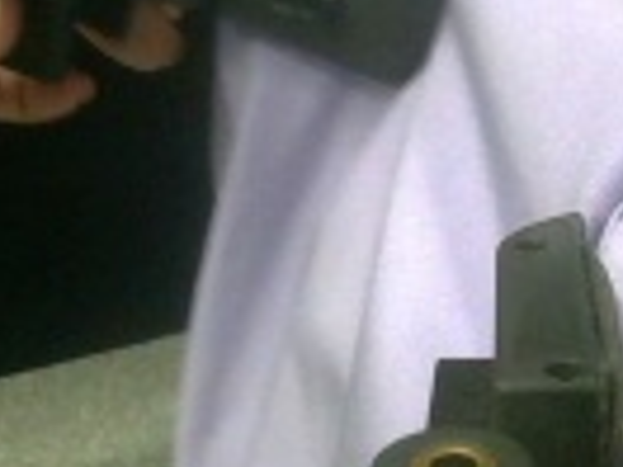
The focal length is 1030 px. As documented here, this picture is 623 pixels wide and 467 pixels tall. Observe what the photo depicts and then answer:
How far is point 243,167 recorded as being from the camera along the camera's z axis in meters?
0.209

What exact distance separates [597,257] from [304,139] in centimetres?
11.4

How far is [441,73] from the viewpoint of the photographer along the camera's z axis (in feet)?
0.593

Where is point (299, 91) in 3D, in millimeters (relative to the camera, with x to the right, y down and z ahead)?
(-1, -28, 205)

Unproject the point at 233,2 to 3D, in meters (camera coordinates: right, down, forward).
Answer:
(-0.013, -0.043, 0.197)

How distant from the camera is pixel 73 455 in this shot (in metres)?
1.422

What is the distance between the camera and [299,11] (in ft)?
0.630

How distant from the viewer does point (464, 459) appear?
71mm

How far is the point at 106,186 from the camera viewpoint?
1.204 metres

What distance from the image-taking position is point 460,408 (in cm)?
8.4

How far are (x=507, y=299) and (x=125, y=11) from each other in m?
0.163

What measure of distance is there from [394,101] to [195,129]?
0.998 metres

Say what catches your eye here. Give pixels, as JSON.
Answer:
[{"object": "lilac cloth", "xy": [394, 257]}]

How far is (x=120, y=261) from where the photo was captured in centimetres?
126.8
